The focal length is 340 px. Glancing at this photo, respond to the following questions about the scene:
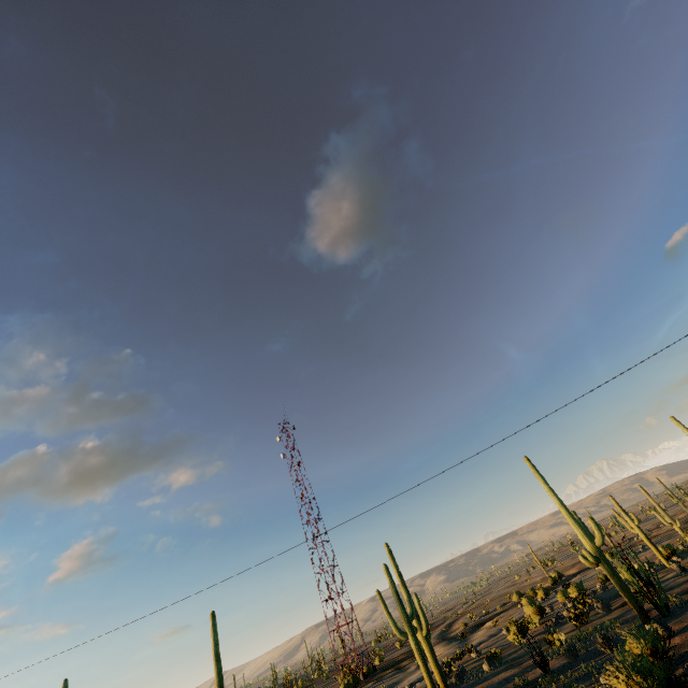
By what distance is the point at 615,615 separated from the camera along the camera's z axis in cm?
2539

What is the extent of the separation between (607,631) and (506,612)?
5411 centimetres

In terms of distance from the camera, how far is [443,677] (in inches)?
942

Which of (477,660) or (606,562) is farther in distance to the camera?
(477,660)

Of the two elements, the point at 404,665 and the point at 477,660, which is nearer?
the point at 477,660

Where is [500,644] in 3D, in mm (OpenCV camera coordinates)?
(15729, 30215, 34594)

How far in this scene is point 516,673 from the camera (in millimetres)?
22125

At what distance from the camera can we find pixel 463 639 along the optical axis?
59062 millimetres

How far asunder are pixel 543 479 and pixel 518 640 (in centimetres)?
1718

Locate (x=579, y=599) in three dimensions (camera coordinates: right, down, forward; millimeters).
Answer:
(22936, 24817, 33438)

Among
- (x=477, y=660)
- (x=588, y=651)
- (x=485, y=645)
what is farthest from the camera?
(x=485, y=645)

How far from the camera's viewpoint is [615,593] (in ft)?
110

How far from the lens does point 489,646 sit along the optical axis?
36688mm

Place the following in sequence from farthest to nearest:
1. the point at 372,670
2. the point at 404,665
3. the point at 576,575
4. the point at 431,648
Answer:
1. the point at 576,575
2. the point at 372,670
3. the point at 404,665
4. the point at 431,648

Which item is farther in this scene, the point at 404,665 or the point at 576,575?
the point at 576,575

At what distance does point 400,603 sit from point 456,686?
8565mm

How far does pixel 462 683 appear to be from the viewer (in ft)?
83.6

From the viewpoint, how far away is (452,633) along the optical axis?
237 ft

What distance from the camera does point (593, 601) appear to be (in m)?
31.8

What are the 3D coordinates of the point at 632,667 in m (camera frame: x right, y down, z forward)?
(9.30, 10.40, 11.08)

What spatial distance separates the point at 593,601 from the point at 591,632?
38.5 ft

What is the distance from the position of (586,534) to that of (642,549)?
57.4m

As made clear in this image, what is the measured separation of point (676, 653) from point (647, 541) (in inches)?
1182
